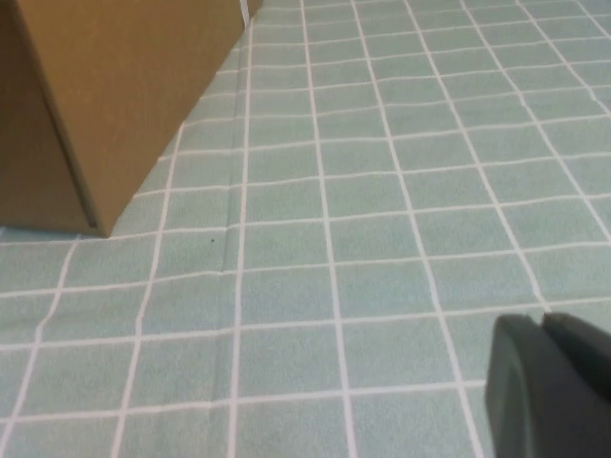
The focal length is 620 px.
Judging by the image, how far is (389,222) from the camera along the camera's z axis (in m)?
0.348

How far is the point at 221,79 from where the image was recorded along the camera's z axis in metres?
0.494

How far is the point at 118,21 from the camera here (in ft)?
1.138

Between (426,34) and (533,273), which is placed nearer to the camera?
(533,273)

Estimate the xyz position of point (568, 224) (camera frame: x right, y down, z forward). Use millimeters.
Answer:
(141, -2, 338)

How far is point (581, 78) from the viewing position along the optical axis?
45.5cm

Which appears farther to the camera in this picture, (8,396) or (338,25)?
(338,25)

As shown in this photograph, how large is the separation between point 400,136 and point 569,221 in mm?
123

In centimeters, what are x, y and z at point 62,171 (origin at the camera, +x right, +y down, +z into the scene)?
(-12.7, -3.0, 32.5)

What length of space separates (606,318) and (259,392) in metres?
0.161

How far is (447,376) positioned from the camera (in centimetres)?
26.8

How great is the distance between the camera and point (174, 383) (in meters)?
0.275

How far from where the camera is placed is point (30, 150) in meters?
0.319

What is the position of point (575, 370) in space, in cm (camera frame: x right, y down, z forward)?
(3.9, 2.1, 9.1)

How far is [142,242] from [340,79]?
0.703 ft

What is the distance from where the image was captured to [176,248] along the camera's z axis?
34.4cm

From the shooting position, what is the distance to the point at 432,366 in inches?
10.73

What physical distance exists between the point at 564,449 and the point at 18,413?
0.842 ft

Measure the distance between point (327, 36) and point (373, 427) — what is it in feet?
1.248

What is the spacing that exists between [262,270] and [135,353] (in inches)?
3.03
